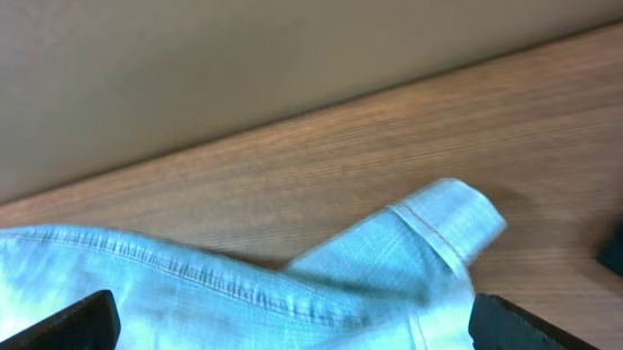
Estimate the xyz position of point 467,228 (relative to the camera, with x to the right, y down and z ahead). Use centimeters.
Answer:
(7.8, 2.7, 18.7)

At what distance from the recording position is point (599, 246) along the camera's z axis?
0.560 ft

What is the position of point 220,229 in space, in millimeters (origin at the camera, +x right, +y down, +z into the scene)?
(-63, 37, 252)

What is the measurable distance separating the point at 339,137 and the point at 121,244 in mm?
187

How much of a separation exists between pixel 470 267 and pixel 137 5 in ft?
0.666

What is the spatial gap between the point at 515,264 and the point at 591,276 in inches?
1.19

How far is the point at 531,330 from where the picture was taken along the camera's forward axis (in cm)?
7.3

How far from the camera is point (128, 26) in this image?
173 mm

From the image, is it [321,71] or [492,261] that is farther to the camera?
[321,71]

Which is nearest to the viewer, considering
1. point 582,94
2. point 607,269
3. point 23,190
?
point 607,269

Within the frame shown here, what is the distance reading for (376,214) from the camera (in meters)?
0.213

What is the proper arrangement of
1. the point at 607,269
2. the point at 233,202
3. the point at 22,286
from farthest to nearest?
the point at 22,286 > the point at 233,202 > the point at 607,269

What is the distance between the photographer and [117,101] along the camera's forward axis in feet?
0.745

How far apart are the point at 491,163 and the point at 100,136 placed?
0.261 m

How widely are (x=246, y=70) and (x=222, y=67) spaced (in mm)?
14

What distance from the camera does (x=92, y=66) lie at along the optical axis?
19.6 cm

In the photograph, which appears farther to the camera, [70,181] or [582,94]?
[70,181]

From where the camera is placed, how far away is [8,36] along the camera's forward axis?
17.2cm

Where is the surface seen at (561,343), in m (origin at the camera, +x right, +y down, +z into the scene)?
(0.045, 0.030, 0.067)

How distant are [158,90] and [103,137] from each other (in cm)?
7.8

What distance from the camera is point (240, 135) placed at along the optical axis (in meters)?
0.274

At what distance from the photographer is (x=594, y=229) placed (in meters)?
0.174

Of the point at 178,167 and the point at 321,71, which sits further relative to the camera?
the point at 178,167
